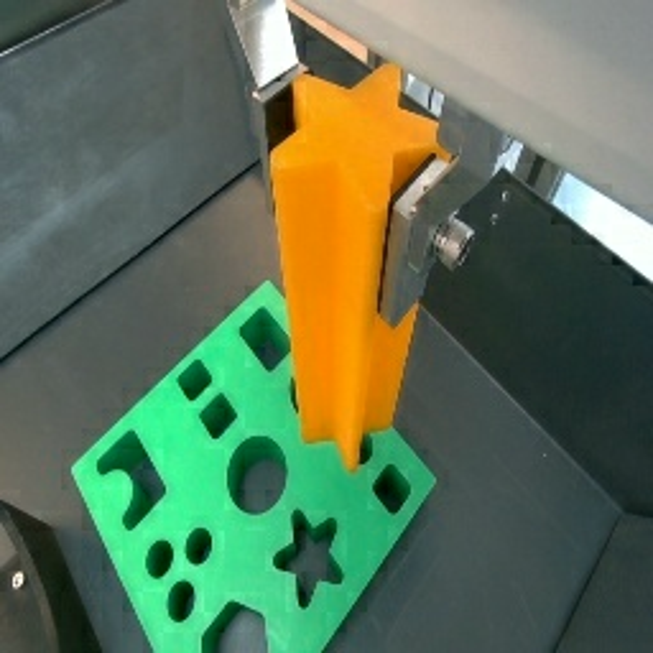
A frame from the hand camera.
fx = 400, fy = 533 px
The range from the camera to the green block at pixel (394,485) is 37 cm.
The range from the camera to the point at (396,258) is 12 cm.
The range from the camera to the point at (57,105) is 45 cm.
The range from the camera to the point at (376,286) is 13 cm.
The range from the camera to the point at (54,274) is 47 cm.
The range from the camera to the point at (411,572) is 36 cm.
